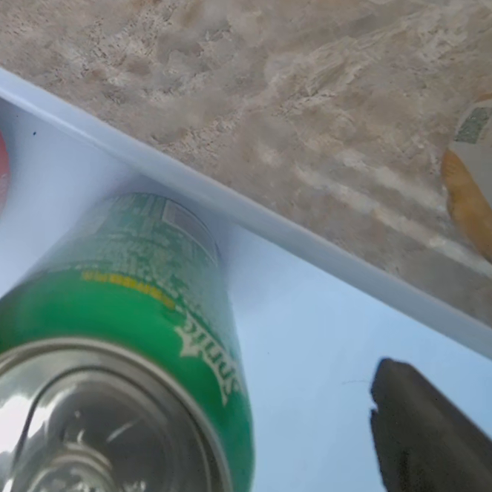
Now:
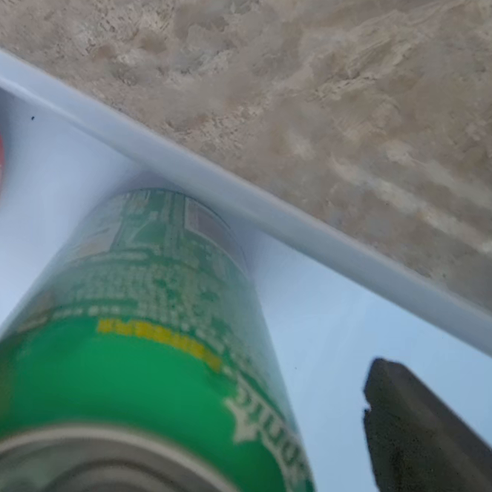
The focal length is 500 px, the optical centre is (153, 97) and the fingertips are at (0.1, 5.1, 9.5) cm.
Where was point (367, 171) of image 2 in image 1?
[327, 176]
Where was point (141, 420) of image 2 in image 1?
[112, 336]
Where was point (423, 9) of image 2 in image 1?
[370, 35]
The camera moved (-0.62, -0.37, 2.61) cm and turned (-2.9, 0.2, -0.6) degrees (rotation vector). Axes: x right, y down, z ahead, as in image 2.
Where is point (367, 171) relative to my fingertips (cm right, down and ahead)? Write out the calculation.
Match in image 1: (327, 176)
Lens distortion: small
Corrected for the turn = (327, 176) rotated by (2.9, -0.2, 0.6) degrees = (323, 152)
Disparity in x = 323 - 367 = -44 px
Pixels from centre = 323 - 153 = 170 px
Depth = (focal length * move right - pixels from centre * move ahead) / disparity = (500 * (-0.62) - 170 * 2.61) / (-44) = (-310 - 443.7) / (-44) = -753.7 / (-44) = 17.1 cm
Right of the camera: about 7.4 cm
Down from the camera: about 2.3 cm
Offset = (right, down, depth) - fingertips = (7.4, 2.3, 17.1) - (0.1, 5.1, 9.5) = (7.3, -2.8, 7.6) cm
Between the fingers? no
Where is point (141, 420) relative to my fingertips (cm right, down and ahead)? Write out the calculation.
Match in image 1: (112, 336)
Lens distortion: small
Corrected for the turn = (112, 336) rotated by (2.9, -0.2, 0.6) degrees = (109, 305)
Disparity in y = 305 - 420 = -115 px
Pixels from centre = 305 - 97 = 208 px
Depth = (focal length * move down - pixels from centre * move ahead) / disparity = (500 * (-0.37) - 208 * 2.61) / (-115) = (-185 - 542.88) / (-115) = -727.88 / (-115) = 6.3 cm
Right of the camera: about -0.1 cm
Down from the camera: about 3.8 cm
Offset = (right, down, depth) - fingertips = (-0.1, 3.8, 6.3) - (0.1, 5.1, 9.5) = (-0.2, -1.3, -3.2) cm
Between the fingers? no
